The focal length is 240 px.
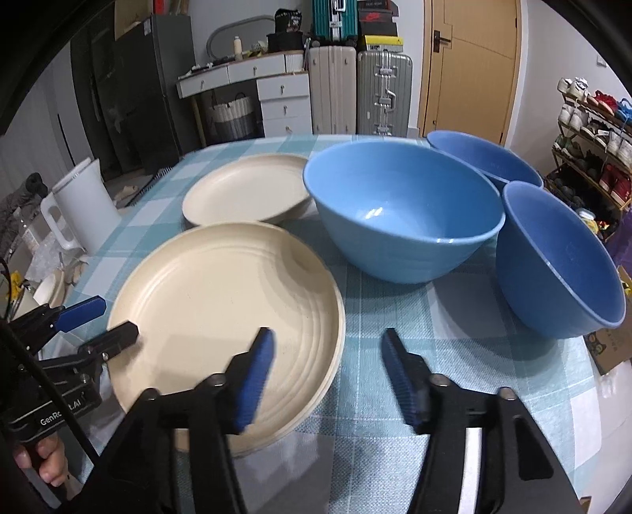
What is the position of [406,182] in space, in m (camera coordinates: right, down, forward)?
(0.097, -0.109, 0.271)

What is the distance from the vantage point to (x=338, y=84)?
1.353 meters

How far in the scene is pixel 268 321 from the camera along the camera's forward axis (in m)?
0.205

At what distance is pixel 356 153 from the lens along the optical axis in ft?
0.822

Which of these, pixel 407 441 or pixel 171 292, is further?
pixel 171 292

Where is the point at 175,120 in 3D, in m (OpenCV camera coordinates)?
(-1.332, -1.336, 1.507)

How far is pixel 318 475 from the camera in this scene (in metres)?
0.127

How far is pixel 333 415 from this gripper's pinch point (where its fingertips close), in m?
0.076

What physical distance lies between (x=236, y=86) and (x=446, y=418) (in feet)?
7.730

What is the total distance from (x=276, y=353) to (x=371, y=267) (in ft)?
0.351

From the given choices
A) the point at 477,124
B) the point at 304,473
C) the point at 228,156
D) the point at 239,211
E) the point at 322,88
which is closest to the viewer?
the point at 304,473

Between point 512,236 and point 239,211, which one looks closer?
point 512,236

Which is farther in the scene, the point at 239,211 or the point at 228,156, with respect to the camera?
the point at 228,156

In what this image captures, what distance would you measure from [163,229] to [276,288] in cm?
22.4

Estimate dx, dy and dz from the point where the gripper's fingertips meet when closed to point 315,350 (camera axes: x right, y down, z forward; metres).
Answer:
(-0.010, 0.026, 0.058)

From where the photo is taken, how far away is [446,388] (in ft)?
0.228

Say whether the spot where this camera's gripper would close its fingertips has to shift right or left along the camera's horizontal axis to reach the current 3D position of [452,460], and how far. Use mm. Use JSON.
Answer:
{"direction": "right", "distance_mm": 30}

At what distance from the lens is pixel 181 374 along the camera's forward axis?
165 millimetres

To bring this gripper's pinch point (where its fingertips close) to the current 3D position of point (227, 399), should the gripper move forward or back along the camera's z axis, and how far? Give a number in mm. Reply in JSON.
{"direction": "back", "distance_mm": 62}

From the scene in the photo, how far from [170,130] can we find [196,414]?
240.6 cm

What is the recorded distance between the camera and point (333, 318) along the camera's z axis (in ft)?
0.629

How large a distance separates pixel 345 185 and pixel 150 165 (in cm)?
262.6

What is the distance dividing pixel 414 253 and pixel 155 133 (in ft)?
8.275

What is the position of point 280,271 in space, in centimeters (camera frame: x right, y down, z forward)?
(-4.6, -0.1, 23.8)

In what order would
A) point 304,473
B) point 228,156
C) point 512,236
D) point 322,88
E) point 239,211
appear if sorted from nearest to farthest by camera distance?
1. point 304,473
2. point 512,236
3. point 239,211
4. point 228,156
5. point 322,88

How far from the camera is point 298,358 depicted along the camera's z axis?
0.604 ft

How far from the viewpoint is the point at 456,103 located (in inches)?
69.45
